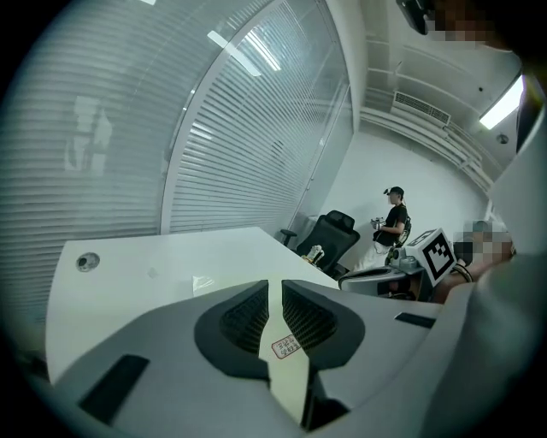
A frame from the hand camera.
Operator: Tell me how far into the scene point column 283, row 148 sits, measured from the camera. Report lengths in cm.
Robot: 66.9
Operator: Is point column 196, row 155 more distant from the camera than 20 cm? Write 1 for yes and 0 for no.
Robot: 1
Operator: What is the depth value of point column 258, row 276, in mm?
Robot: 373
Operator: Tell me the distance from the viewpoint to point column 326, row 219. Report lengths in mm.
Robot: 1368
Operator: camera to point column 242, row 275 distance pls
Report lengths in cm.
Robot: 35.3
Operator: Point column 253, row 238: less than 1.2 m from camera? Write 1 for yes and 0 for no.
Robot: 1
